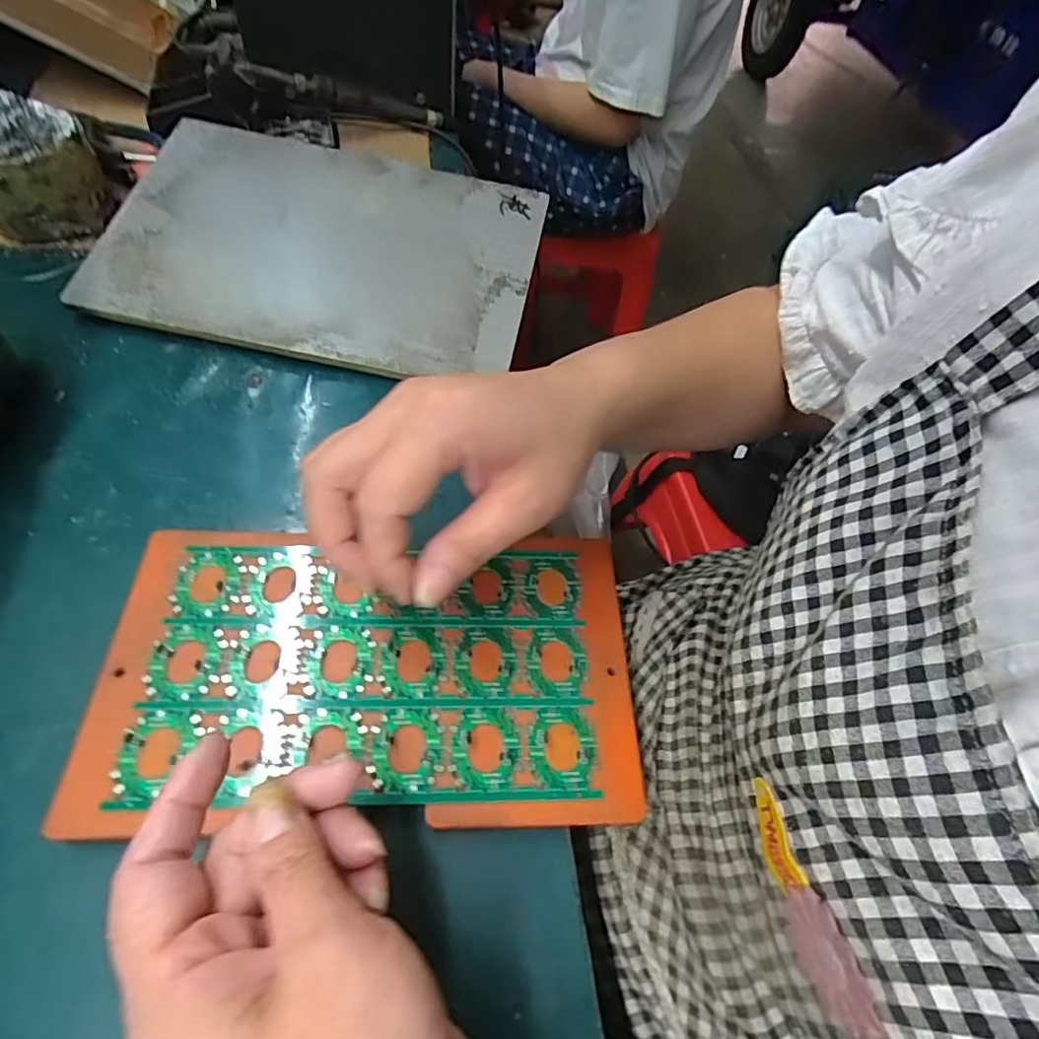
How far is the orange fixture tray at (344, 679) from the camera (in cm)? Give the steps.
Edge pixels: (48, 806), (644, 787)
Real span ≈ 28.0 cm
Apparent span = √((644 - 48)² + (806 - 787)²) = 596 px
Focal length ≈ 570 px
Distance = focal length × real span / apparent span = 570 × 28.0 / 596 = 26.8 cm
